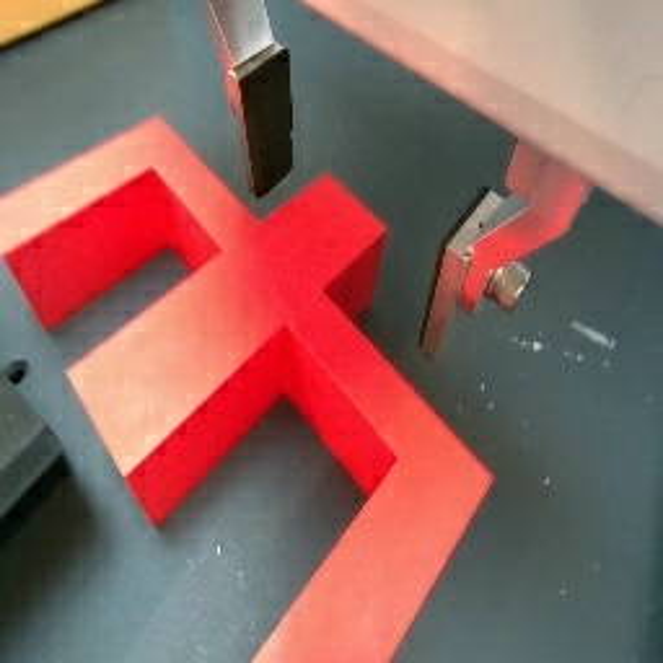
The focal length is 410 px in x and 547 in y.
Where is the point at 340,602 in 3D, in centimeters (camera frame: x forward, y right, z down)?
(8.7, 0.4, 4.4)

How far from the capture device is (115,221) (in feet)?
0.481

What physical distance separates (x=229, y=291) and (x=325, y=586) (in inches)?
2.70

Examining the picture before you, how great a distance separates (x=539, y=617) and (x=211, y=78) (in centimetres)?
24.4

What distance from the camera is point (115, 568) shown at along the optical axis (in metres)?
0.114

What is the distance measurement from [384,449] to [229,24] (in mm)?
118

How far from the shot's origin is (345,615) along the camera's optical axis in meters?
0.086

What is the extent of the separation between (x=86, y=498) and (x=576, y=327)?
18.8cm

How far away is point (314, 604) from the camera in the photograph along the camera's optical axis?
0.087 m

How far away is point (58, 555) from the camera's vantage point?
114 millimetres

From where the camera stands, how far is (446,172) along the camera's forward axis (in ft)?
0.689

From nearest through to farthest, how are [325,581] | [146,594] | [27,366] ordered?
[325,581], [146,594], [27,366]

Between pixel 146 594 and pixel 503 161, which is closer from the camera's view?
pixel 146 594

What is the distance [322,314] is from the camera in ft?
0.401

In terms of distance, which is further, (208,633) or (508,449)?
(508,449)

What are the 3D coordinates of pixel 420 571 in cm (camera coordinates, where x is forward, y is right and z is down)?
(9.2, 2.2, 4.1)

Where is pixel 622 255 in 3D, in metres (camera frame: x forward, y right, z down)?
(0.193, 0.144, -0.027)

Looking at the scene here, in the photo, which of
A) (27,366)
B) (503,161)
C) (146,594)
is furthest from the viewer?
(503,161)

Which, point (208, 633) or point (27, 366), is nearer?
point (208, 633)

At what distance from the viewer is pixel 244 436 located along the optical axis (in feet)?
0.442

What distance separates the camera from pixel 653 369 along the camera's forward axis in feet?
0.533

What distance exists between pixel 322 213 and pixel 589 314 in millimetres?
122

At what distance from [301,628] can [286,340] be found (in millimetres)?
60
